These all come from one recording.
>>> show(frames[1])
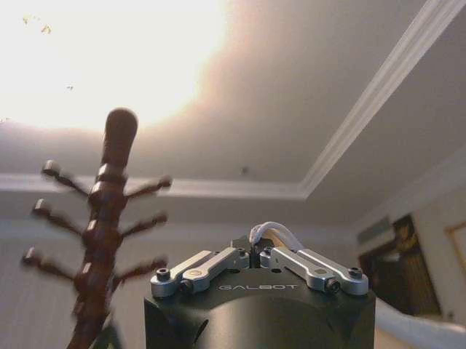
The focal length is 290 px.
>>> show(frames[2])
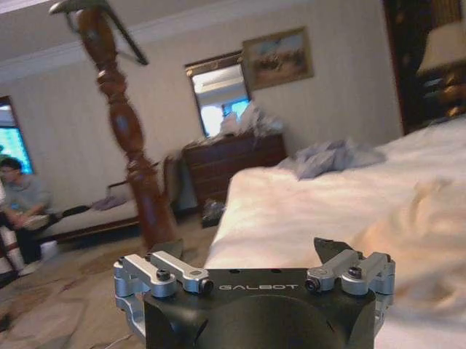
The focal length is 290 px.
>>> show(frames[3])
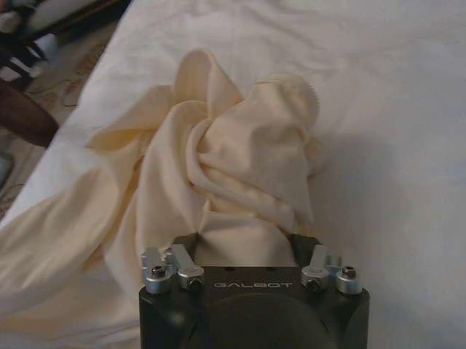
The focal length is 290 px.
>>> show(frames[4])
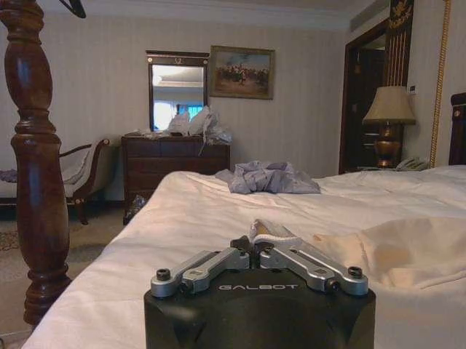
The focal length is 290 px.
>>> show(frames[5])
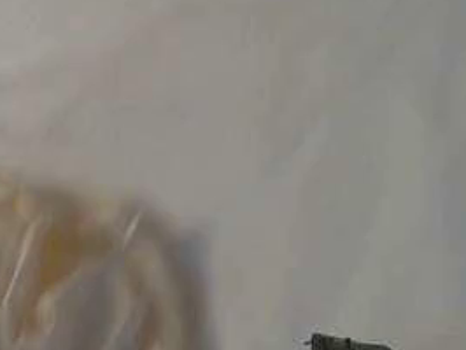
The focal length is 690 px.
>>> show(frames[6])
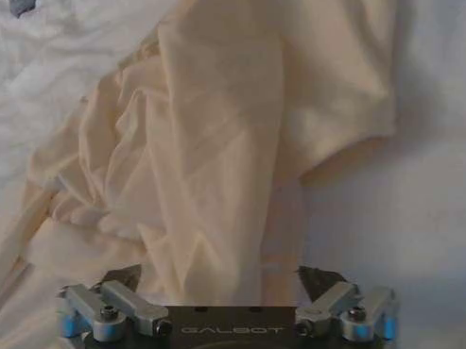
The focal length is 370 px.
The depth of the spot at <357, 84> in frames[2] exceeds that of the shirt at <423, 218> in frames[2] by 10 ft.
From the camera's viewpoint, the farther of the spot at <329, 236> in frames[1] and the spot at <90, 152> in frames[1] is the spot at <329, 236> in frames[1].
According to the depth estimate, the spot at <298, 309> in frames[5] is 1 ft from the camera.
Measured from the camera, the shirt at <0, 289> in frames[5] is 1 ft away.
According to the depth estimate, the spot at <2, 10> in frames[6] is 3 ft from the camera.
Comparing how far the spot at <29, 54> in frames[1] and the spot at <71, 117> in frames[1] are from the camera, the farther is the spot at <71, 117> in frames[1].
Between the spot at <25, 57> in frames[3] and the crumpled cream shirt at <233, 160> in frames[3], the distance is 11 ft.
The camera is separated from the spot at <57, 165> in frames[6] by 1 ft.
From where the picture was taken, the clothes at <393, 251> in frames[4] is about 1 ft away.
